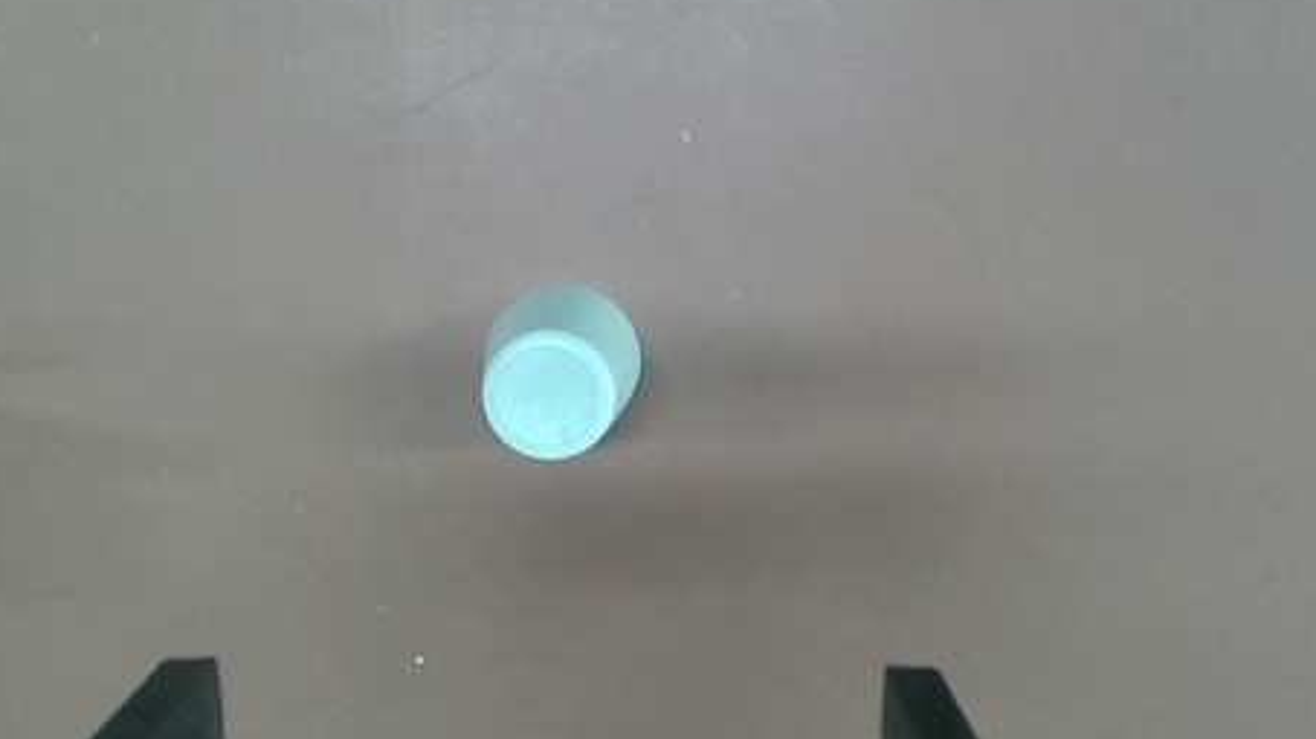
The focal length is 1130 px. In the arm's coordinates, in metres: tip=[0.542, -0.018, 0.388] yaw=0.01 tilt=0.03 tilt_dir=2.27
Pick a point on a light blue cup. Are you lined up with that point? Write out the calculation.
Light blue cup: at (563, 346)
Going straight down, the gripper lands at: (622, 346)
Gap right in the picture ≈ -0.024 m
Gap up in the picture ≈ 0.006 m
Picture right, in the arm's axes = (cos(yaw), sin(yaw)) = (cos(0.01), sin(0.01)) = (1.000, 0.010)
Picture up, in the arm's axes = (-sin(yaw), cos(yaw)) = (-0.010, 1.000)
Move = gap right * picture right + gap up * picture up = -0.024 * (1.000, 0.010) + 0.006 * (-0.010, 1.000) = (-0.024, 0.006) m
New position = tip + move = (0.542, -0.018) + (-0.024, 0.006) = (0.518, -0.012) m
Distance to move = sqrt((-0.024)^2 + 0.006^2) = 0.025 m
Lined up (within 0.02 m)? 0.025 >= 0.02, so no
